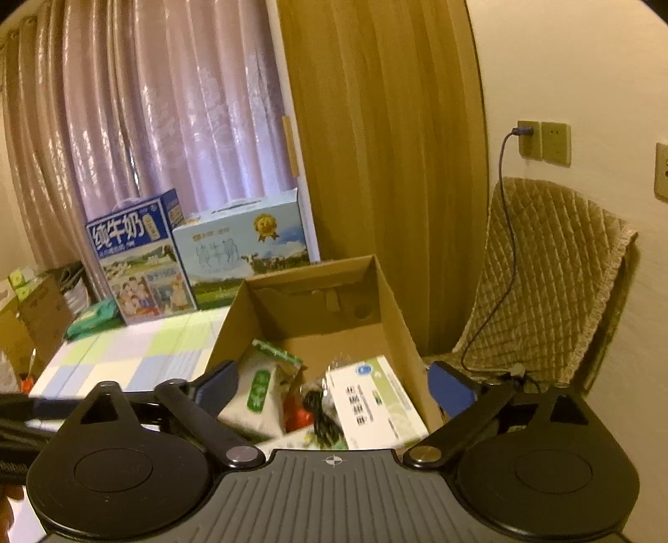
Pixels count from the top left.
What's the distance to point (x=460, y=142) from the camera position in cm? A rough figure will do. Spell it out. -> Seventy-one centimetres
Quick check: how far is point (x=460, y=142) from point (x=106, y=115) in cm? A rough figure will do. Spell it out. -> One hundred sixty-three centimetres
Distance of point (x=218, y=74) from the lens in cm? A rough figure will do. Spell it out. -> One hundred seventeen centimetres
Distance from point (x=579, y=405) to point (x=394, y=358) in cm? A rough figure will do. Spell it out. -> Thirty-eight centimetres
